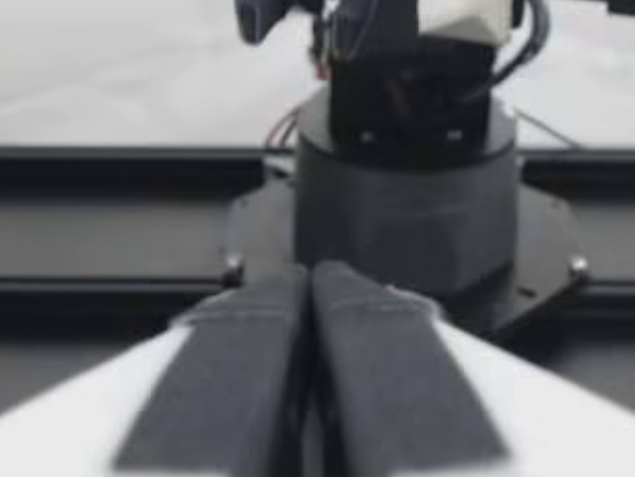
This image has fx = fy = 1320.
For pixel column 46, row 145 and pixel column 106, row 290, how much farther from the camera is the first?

About 102 mm further away.

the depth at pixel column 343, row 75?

Roughly 632 mm from the viewpoint.

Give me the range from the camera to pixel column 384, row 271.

It's 649 mm away.

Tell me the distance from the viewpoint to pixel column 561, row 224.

Around 716 mm.

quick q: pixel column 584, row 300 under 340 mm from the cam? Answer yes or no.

no

